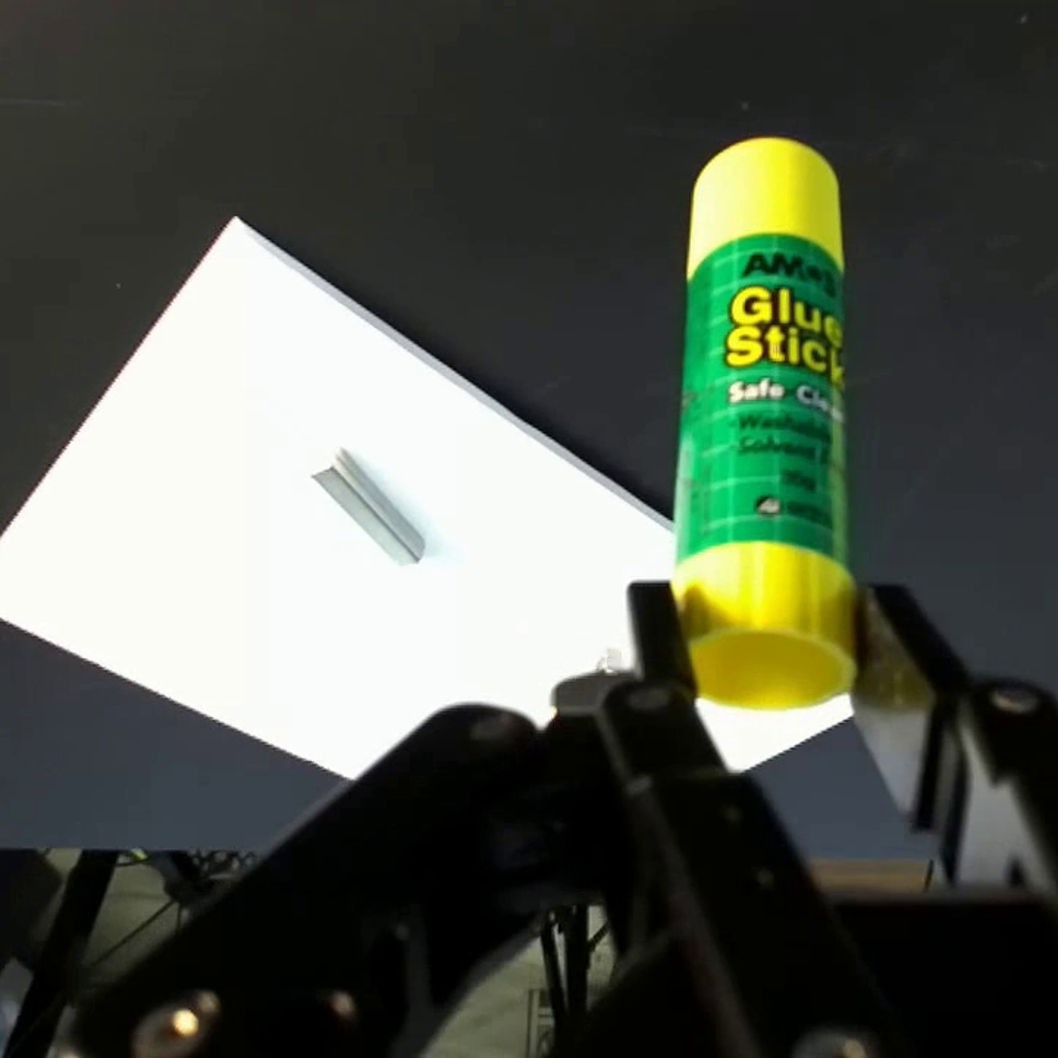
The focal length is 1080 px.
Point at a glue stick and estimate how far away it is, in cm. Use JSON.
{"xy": [760, 497], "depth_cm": 16.4}
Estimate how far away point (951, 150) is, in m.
0.271
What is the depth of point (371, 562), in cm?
38.4
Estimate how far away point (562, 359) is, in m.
0.322
